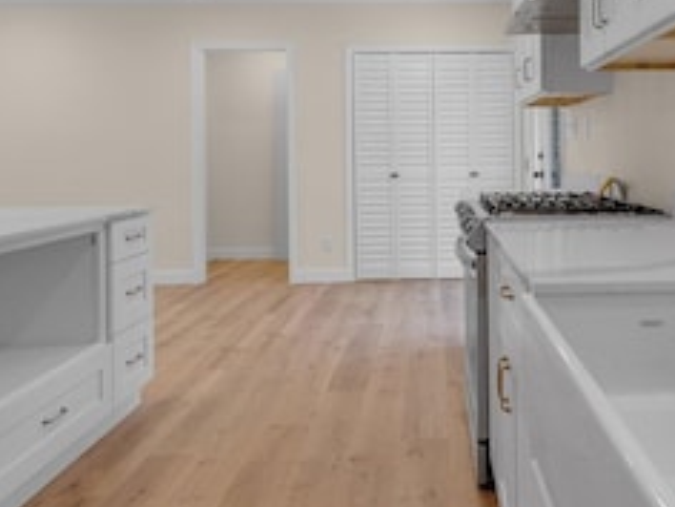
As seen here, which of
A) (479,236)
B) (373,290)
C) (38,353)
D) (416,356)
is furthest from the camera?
(373,290)

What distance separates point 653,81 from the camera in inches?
92.1

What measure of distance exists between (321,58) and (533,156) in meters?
1.94

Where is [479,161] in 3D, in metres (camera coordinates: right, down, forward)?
(1.23, -0.79, 5.67)

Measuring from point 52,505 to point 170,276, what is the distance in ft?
12.5

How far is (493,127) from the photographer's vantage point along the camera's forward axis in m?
5.62

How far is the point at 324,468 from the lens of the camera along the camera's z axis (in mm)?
2479

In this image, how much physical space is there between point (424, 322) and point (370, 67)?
2390 mm

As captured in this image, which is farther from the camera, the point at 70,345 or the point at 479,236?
the point at 70,345

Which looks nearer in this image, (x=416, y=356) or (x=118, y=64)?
(x=416, y=356)

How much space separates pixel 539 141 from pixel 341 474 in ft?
11.6

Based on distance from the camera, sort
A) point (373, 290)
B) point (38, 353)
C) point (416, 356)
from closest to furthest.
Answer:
point (38, 353), point (416, 356), point (373, 290)

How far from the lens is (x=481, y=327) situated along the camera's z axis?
7.05 feet

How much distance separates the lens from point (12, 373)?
8.07 ft

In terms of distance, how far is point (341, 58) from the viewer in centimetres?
572

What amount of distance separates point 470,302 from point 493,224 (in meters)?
0.42

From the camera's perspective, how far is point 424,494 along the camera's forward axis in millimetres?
2233

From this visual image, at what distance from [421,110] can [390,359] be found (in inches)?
106

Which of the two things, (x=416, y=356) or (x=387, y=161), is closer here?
(x=416, y=356)

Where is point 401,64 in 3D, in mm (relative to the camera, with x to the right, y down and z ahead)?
(579, -1605, 5674)

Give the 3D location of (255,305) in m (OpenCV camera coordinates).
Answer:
(-0.52, 0.34, 5.22)

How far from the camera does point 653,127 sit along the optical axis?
2361mm

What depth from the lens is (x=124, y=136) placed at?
20.1ft
